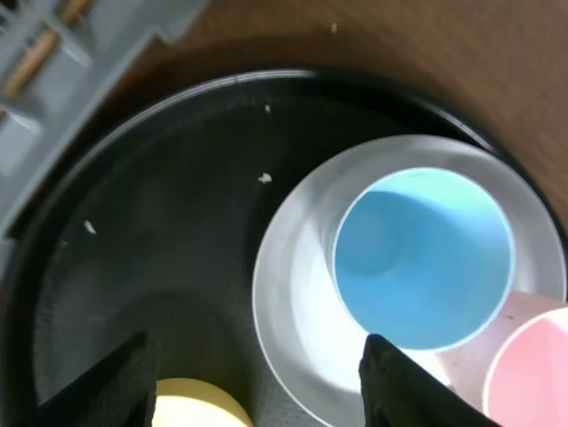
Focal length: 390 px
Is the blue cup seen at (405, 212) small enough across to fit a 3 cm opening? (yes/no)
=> No.
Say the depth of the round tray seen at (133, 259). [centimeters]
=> 25 cm.
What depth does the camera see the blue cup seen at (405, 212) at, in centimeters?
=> 24 cm.
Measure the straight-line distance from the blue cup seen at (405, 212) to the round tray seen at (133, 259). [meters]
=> 0.17 m.
